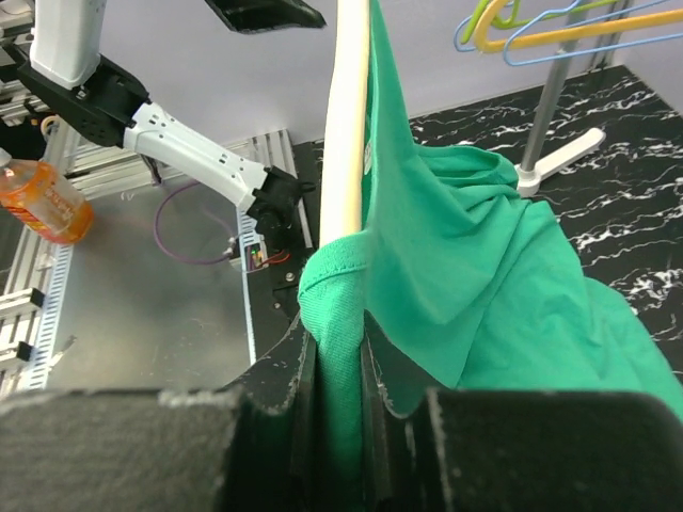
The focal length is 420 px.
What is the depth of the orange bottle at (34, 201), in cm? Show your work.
True size ≈ 10.2 cm
Edge pixels: (20, 219), (57, 173)
Size in the image = √((57 − 20)² + (219 − 173)²) = 59 px
Distance from the camera = focal length × true size / size in the image = 420 × 10.2 / 59 = 72.6 cm
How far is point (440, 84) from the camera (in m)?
0.91
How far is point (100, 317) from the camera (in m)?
0.72
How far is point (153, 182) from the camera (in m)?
0.89
